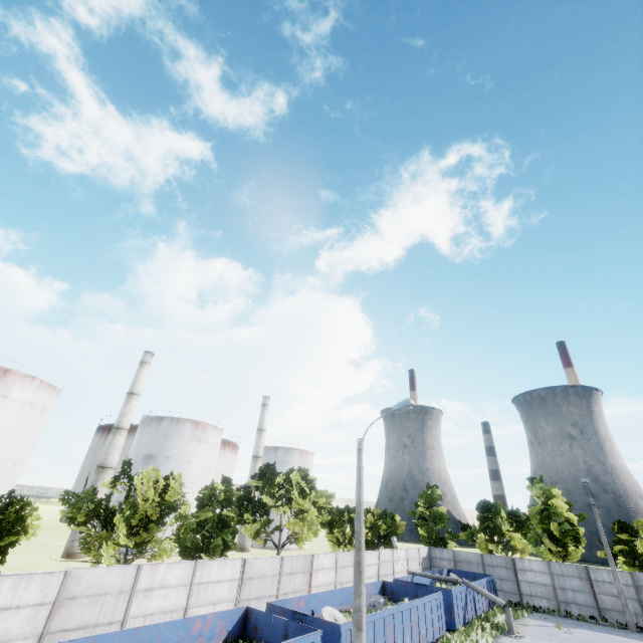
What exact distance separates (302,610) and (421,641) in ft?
22.7

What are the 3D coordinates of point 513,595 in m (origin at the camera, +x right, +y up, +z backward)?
(18.20, -25.89, -30.41)

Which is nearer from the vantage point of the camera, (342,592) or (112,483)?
(112,483)

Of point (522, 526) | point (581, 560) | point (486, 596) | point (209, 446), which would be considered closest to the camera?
point (486, 596)

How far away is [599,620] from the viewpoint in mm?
26703

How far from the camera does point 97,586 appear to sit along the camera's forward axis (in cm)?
1298

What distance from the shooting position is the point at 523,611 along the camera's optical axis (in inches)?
1050

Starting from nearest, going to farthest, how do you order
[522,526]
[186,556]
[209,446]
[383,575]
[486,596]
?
[186,556] → [486,596] → [383,575] → [522,526] → [209,446]

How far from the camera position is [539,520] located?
32.6m

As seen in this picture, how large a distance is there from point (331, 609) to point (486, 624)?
1565cm

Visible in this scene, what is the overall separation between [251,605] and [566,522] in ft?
99.6

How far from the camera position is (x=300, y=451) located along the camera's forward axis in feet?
217

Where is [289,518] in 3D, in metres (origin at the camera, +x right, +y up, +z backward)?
(-2.51, -15.64, -25.47)

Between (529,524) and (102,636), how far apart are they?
4199 centimetres

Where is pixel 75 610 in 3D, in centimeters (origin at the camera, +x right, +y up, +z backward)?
(-939, -1104, -1229)

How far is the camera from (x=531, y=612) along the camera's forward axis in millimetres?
27531

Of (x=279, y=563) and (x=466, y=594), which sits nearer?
(x=279, y=563)

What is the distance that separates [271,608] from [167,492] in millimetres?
7875

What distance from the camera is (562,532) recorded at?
30109 mm

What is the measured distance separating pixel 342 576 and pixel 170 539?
1386 cm

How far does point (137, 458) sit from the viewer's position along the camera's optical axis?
4644 cm

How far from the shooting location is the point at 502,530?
36188 millimetres

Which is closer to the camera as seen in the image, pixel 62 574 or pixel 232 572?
pixel 62 574
